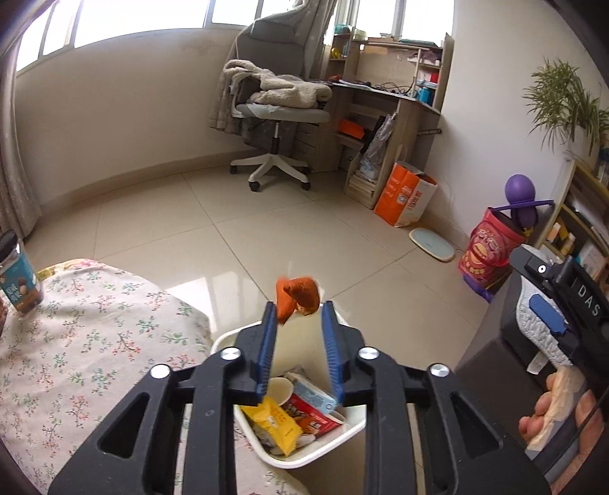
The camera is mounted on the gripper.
Estimate, in the real 3D scene, the distance from the red wrapper at (x=319, y=417) to the point at (x=283, y=448).
1: 20 centimetres 2: 12 centimetres 3: 34 centimetres
2
Need depth of the point at (x=187, y=122) from the camera.
1: 125 centimetres 2: 180 centimetres
1
distance the white paper cup at (x=280, y=388) and the tiled floor at (x=266, y=228)
1: 20 centimetres 2: 75 centimetres 3: 39 centimetres
2
Depth-wise, which is further back, the point at (x=407, y=144) or the white paper cup at (x=280, y=388)?
1: the white paper cup at (x=280, y=388) 2: the point at (x=407, y=144)
2
What's the camera depth reading for the yellow snack packet at (x=280, y=422)?
1: 32 centimetres 2: 186 centimetres 3: 103 centimetres 4: 57 centimetres
1
Tell me how far into the scene the light blue carton at (x=314, y=394) sits, measured from the camera.
1: 39 centimetres 2: 11 centimetres 3: 21 centimetres
1
In this picture, how far from the camera is the tiled floor at (x=266, y=228)?
1: 104 centimetres 2: 397 centimetres 3: 162 centimetres 4: 254 centimetres
1
Relative to the point at (x=283, y=448), how far back does the red wrapper at (x=319, y=417) sit?
1: 17 centimetres 2: 10 centimetres
2
